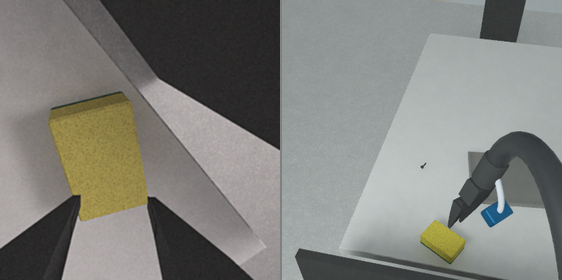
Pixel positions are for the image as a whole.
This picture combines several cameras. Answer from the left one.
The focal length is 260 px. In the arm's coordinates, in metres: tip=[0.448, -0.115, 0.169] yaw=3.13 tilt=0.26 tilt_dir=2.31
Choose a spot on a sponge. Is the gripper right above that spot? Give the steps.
Sponge: pixel (99, 154)
Spot straight below the gripper: (97, 139)
Offset right in the picture ≈ 0.002 m
Offset up in the picture ≈ -0.014 m
Picture right, in the arm's axes = (cos(yaw), sin(yaw)) = (cos(3.13), sin(3.13)) = (-1.000, 0.012)
Picture up, in the arm's axes = (-sin(yaw), cos(yaw)) = (-0.012, -1.000)
Move = offset right × picture right + offset up × picture up = 0.002 × (-1.000, 0.012) + (-0.014) × (-0.012, -1.000) = (-0.002, 0.014) m
Target = tip + move = (0.448, -0.115) + (-0.002, 0.014) = (0.446, -0.101) m
Length of the move = √((-0.002)² + 0.014²) = 0.014 m
Lined up (within 0.02 m)? 0.014 < 0.02, so yes
